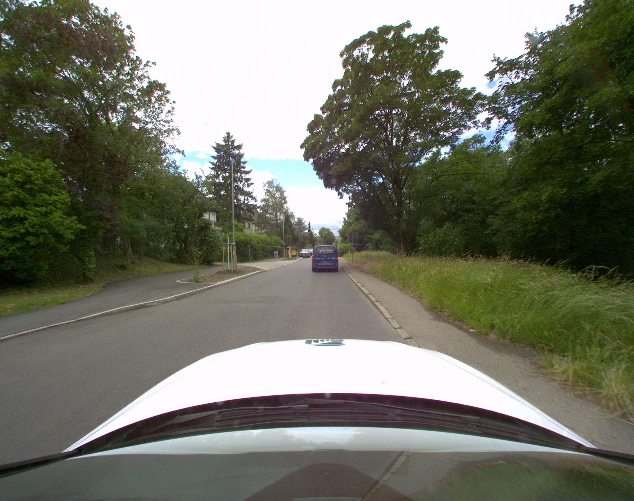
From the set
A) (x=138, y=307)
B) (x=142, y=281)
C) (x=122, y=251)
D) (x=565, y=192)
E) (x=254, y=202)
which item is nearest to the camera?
(x=138, y=307)

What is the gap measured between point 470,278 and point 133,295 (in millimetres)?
9745

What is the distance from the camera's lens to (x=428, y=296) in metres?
6.18

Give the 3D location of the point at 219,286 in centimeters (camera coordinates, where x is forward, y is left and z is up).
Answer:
(1010, 435, -159)

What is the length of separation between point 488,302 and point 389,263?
8221 millimetres

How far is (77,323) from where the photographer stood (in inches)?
204

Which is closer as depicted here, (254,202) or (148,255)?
(148,255)

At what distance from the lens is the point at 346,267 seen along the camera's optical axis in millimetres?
18661

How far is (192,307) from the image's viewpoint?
6439 millimetres

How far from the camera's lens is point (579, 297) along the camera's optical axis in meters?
3.61

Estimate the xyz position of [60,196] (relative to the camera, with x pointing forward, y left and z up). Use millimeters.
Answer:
(8170, 9005, 1802)

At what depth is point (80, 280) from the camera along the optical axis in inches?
395

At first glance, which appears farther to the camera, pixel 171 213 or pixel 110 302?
pixel 171 213

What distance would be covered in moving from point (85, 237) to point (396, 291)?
12.7 m

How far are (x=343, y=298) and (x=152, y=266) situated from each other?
1394 cm

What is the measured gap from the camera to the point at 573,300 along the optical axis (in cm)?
362

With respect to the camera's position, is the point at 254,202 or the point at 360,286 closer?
the point at 360,286

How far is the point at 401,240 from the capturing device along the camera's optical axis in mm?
21079

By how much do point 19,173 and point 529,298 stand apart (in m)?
13.5

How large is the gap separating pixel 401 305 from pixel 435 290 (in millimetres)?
1010

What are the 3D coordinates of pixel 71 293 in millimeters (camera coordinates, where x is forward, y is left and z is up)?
(7720, 8137, -1440)

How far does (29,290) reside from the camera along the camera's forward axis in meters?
8.12

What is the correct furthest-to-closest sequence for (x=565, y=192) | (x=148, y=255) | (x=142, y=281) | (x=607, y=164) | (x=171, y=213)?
(x=171, y=213)
(x=148, y=255)
(x=142, y=281)
(x=565, y=192)
(x=607, y=164)
